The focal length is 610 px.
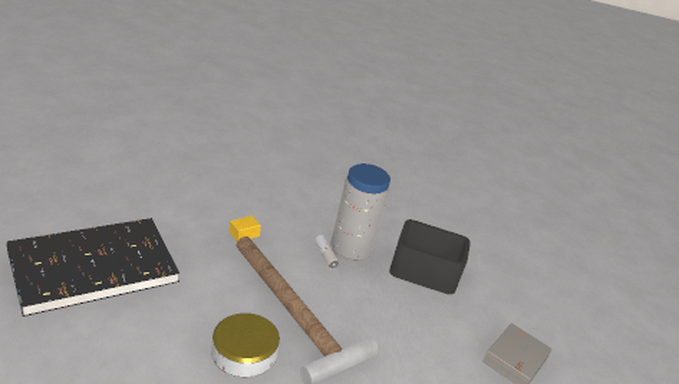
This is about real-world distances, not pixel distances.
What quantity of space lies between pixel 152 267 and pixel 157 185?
0.232 meters

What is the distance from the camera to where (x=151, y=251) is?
914 mm

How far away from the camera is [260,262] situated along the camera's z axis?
0.926 meters

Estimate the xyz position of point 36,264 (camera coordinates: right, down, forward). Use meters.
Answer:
(-0.410, 0.099, 0.852)

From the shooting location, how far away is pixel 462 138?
1467 millimetres

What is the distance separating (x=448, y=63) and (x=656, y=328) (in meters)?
1.098

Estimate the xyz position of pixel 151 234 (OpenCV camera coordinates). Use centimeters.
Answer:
(-28.5, 6.5, 94.5)

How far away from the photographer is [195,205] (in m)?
1.053

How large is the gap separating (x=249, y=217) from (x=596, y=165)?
3.024ft

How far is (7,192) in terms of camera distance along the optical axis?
992 millimetres

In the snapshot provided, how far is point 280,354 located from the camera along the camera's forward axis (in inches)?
32.19

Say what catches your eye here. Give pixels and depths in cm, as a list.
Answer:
- can (244, 344): 77.6 cm
- hammer (309, 323): 84.2 cm
- bin (428, 264): 96.1 cm
- block (244, 228): 98.6 cm

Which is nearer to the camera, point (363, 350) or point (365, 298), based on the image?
point (363, 350)

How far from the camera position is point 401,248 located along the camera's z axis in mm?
962

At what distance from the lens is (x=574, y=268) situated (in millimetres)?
1105

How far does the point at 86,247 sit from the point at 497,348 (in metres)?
0.607
